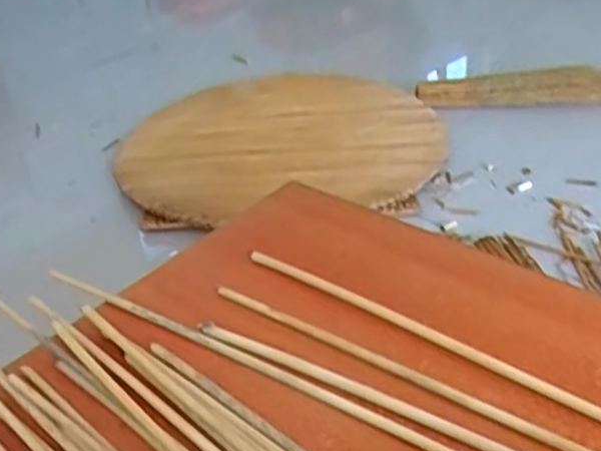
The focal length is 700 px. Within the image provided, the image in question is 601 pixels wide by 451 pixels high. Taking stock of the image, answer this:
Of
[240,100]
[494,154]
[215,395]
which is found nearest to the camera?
[215,395]

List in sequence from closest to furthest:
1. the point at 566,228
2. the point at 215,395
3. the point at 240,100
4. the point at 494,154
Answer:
the point at 215,395, the point at 566,228, the point at 494,154, the point at 240,100

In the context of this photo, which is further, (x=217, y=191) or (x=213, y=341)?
(x=217, y=191)

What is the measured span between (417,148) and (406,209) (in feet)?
0.59

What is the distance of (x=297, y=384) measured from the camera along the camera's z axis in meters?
0.49

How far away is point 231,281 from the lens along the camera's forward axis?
60.0 centimetres

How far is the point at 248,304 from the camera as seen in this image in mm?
566

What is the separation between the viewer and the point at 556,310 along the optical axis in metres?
0.53

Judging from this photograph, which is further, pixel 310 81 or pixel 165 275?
pixel 310 81

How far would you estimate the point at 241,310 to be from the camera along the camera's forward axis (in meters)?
0.57

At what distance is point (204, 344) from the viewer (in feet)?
1.73

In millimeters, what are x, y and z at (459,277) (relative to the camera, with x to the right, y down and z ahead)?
(130, 42, 577)

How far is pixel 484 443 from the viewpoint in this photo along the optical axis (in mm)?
442

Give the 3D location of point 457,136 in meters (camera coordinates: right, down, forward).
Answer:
(0.276, -0.156, 1.240)

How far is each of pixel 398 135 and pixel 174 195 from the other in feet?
1.35

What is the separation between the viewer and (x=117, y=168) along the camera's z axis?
1.18 m

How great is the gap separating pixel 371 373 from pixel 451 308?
0.10 meters

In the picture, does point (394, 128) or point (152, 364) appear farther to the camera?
point (394, 128)

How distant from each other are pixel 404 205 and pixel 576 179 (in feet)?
0.96

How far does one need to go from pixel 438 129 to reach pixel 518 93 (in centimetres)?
20.4

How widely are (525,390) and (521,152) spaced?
0.79m

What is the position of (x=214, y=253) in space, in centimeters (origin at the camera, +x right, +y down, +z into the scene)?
(-7.7, 2.5, 63.4)

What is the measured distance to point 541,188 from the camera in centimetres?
111.7
